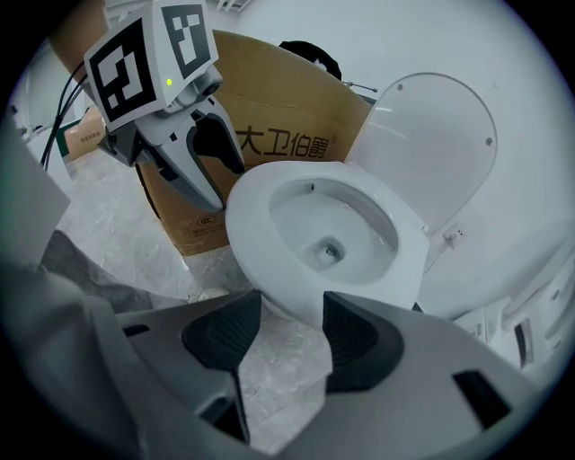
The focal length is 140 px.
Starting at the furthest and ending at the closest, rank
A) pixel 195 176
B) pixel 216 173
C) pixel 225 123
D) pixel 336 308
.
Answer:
pixel 216 173
pixel 225 123
pixel 195 176
pixel 336 308

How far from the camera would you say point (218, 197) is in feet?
0.429

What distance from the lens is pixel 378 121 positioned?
299 millimetres

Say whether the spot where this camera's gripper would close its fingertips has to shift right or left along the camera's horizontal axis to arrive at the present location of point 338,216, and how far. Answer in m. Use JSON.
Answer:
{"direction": "right", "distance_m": 0.166}

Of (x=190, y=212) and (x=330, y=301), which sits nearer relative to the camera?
(x=330, y=301)

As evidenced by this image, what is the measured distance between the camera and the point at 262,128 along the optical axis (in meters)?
0.298

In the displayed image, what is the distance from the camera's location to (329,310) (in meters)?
0.081

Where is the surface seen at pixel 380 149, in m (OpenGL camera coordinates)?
(0.263, 0.223, -0.324)

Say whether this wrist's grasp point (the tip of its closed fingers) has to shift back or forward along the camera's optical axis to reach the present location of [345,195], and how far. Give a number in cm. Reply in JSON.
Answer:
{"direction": "forward", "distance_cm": 29.0}

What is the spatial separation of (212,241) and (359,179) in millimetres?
567

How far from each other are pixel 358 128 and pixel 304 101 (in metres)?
0.311

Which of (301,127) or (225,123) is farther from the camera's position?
(301,127)

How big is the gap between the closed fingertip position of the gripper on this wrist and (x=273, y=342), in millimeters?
420

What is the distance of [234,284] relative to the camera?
0.470 metres

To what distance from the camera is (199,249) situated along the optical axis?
484mm

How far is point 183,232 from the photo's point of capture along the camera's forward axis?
38.6 centimetres

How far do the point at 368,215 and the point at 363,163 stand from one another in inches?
6.52

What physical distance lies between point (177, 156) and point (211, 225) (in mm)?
408

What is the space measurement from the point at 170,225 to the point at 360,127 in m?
0.798

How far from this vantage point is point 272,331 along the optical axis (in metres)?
0.381

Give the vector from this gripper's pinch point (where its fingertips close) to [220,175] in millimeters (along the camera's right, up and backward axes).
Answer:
(-180, 187, -221)

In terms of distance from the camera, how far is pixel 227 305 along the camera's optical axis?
2.45 inches

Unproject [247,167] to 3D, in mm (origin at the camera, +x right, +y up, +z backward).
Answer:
(-121, 163, -354)

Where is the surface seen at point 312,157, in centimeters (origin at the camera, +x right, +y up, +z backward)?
(8.0, 25.0, -46.5)

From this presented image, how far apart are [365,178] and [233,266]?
57.0 centimetres

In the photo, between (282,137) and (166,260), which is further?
(166,260)

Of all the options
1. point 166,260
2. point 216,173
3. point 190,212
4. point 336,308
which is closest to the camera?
point 336,308
